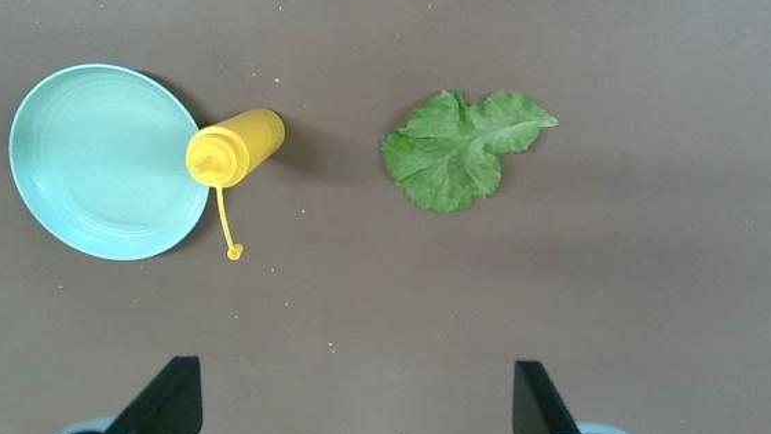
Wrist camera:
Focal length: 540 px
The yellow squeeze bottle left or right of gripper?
Left.
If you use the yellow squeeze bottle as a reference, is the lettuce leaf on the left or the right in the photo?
Right.
